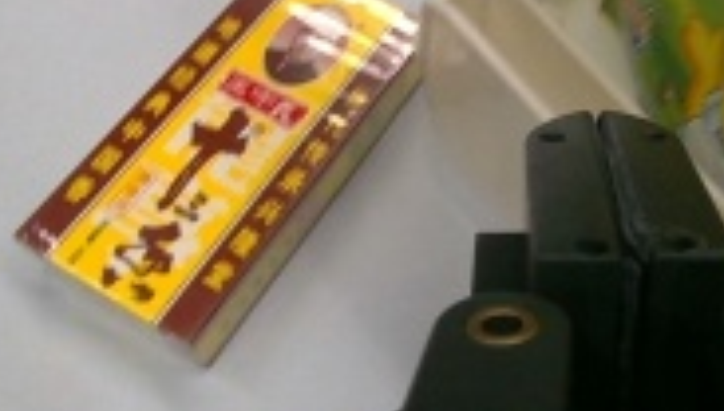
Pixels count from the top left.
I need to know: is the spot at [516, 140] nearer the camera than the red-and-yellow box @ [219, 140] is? Yes
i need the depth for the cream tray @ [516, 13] 9.6 inches
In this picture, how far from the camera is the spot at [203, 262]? 9.6 inches
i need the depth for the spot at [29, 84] 11.7 inches
